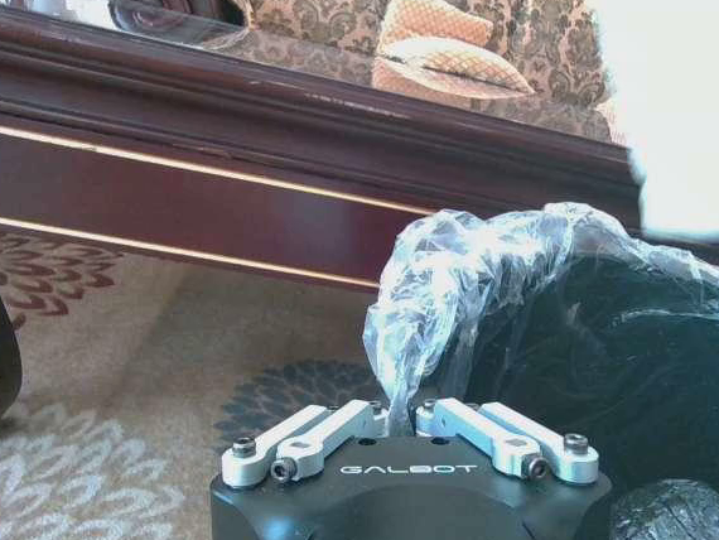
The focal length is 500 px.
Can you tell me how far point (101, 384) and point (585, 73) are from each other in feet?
6.702

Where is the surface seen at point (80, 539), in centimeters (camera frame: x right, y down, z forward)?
(-30.1, 29.1, 52.8)

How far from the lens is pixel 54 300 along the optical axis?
0.885 m

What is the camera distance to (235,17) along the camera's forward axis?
4.902ft

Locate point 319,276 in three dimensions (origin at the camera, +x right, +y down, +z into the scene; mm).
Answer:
(-42, 8, 523)

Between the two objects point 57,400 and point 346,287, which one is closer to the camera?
point 346,287

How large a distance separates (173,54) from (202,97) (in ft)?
0.127

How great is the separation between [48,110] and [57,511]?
430 millimetres

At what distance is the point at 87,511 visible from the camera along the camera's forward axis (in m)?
0.558

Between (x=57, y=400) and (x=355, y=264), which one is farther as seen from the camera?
(x=57, y=400)

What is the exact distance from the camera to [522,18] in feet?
6.435

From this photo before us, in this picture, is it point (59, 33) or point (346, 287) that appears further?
point (346, 287)

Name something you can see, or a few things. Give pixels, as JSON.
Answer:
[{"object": "crinkled plastic bag", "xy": [466, 288]}]

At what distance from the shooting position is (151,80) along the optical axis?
1.348ft

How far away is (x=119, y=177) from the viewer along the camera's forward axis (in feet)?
1.541

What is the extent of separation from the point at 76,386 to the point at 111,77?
49.6 centimetres

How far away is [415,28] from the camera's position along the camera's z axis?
1.864 m

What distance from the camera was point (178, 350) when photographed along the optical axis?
2.761ft
